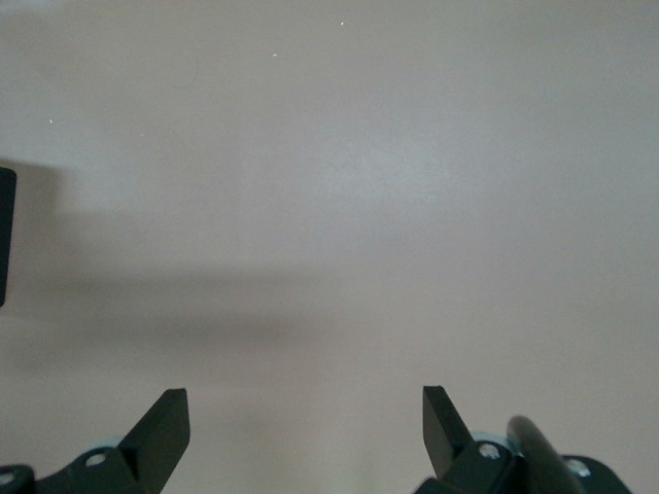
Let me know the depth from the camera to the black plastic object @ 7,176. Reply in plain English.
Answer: The estimated depth of the black plastic object @ 7,176 from the camera is 59.7 cm.
